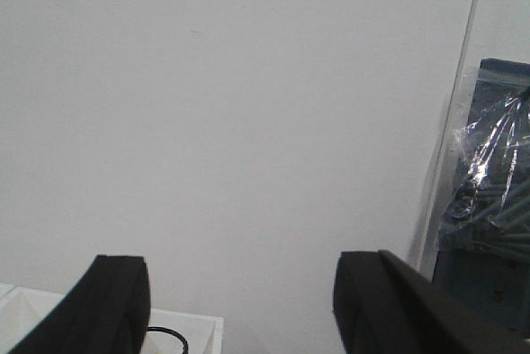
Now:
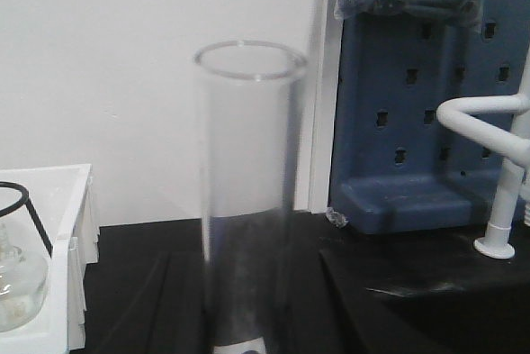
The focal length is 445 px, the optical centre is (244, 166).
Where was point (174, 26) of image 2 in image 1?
[303, 222]
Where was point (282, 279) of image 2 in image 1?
out of view
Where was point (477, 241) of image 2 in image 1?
out of view
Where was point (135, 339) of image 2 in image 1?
on the gripper
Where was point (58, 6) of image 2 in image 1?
[226, 198]
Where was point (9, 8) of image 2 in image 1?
[193, 194]
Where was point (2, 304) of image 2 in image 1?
out of view
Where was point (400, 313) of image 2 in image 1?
out of view
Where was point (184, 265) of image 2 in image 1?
on the gripper
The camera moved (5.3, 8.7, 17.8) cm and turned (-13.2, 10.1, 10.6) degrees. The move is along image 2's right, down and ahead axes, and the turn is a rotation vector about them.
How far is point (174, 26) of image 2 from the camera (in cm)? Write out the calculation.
In image 1: (303, 222)
Lens distortion: small
With the camera's turn undone = (303, 222) rotated by (13.2, -10.1, -10.6) degrees = (224, 115)
Parallax in y = 115 - 26 = 89 px
Pixels from centre = 115 - 166 = -51 px
Depth = (focal length · move down - pixels from centre · move ahead) / parallax = (445 · 8.7 - (-51) · 17.8) / 89 = (3871.5 - (-907.8)) / 89 = 4779.3 / 89 = 53.7 cm
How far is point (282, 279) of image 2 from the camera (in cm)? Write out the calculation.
In image 1: out of view, so can't triangulate
Estimated depth ≈ 9.2 cm
